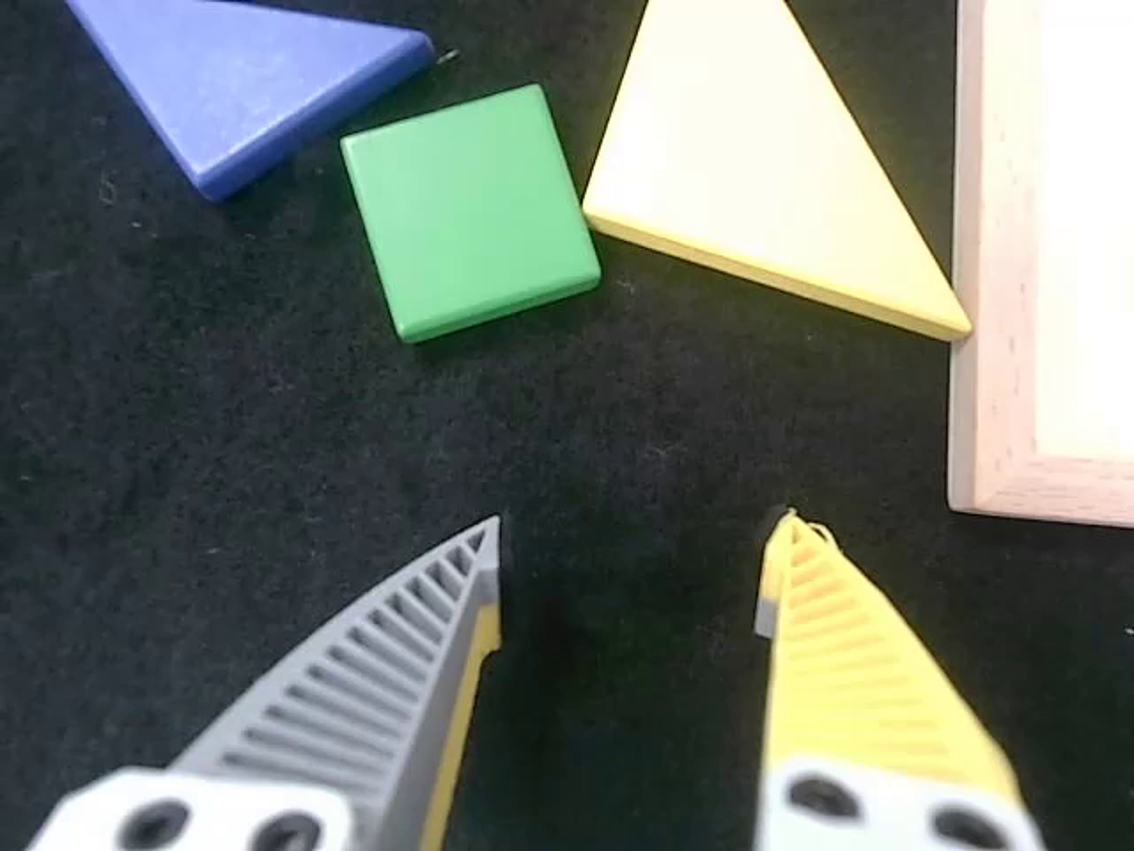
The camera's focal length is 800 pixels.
How wide is the green square, so I know how far to open the claw? Answer: 1.4in
What's the straight distance from the blue triangle near [234, 80] over to the yellow triangle near [737, 167]? Answer: 3.4in
